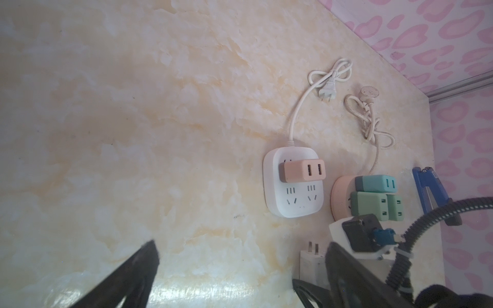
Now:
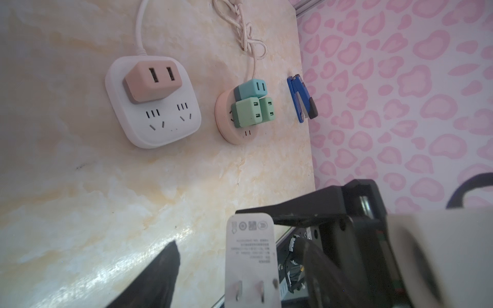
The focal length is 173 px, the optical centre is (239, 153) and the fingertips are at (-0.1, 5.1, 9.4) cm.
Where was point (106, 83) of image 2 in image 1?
[265, 161]
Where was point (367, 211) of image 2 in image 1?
out of view
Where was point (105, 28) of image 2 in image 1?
[271, 124]
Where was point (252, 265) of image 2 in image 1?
out of view
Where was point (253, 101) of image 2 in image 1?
[381, 198]
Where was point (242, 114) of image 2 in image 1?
[364, 205]
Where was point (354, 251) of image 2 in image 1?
out of view
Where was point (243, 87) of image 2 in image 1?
[368, 179]
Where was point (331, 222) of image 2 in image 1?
out of view
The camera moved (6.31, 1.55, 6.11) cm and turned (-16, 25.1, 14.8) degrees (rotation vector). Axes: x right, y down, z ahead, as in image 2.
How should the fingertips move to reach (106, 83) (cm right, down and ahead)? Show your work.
In image 1: (265, 161)
Lens distortion: small
Without the rotation = (265, 161) rotated by (16, -25.1, -14.8) degrees = (182, 114)
Shift in x = 182 − 106 = 76 px
Pixels from centre = 182 − 239 = -57 px
Depth = (focal length × move right − pixels from centre × move ahead) ÷ shift = (173 × 6.31 − (-57) × 6.11) ÷ 76 = (1091.63 − (-348.27)) ÷ 76 = 1439.9 ÷ 76 = 18.9 cm
Right of the camera ≈ -14.6 cm
Down from the camera ≈ -7.3 cm
Offset = (right, down, depth) − fingertips = (-14.6, -7.3, 18.9) − (-0.1, 5.1, 9.4) = (-14.5, -12.4, 9.5) cm
Between the fingers? no
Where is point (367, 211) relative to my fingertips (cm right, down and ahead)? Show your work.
In image 1: out of view, so can't triangulate
Estimated depth ≈ 12.0 cm
Right of the camera ≈ 8.9 cm
Down from the camera ≈ 3.7 cm
Offset = (right, down, depth) − fingertips = (8.9, 3.7, 12.0) − (-0.1, 5.1, 9.4) = (9.0, -1.4, 2.6) cm
Between the fingers? no
